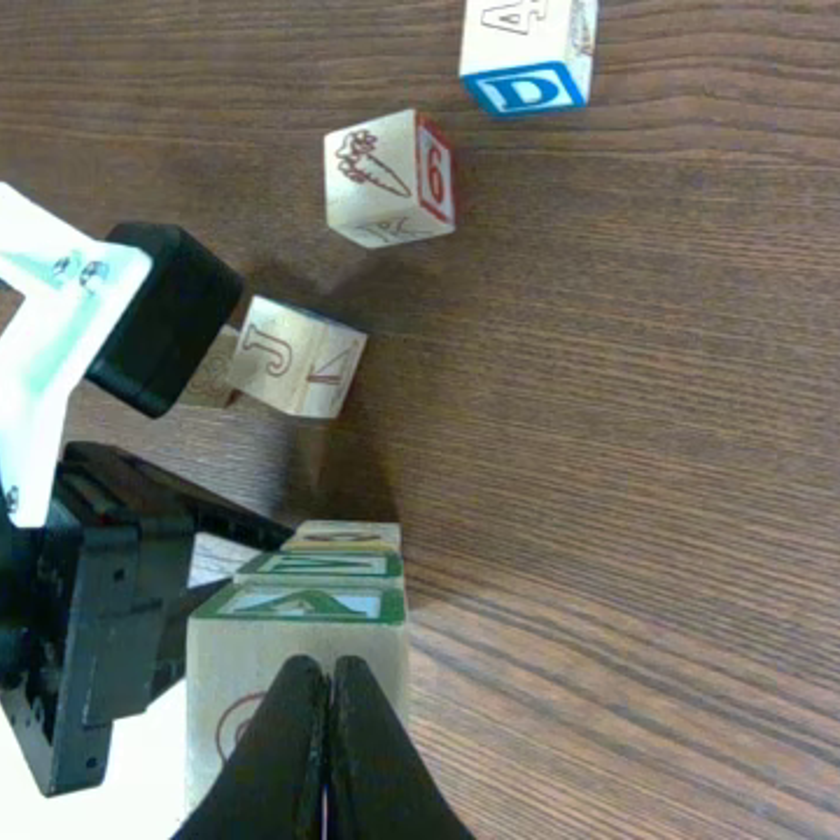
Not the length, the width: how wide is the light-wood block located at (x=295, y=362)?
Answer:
~3.9 centimeters
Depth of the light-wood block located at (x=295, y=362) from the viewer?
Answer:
~23.5 centimeters
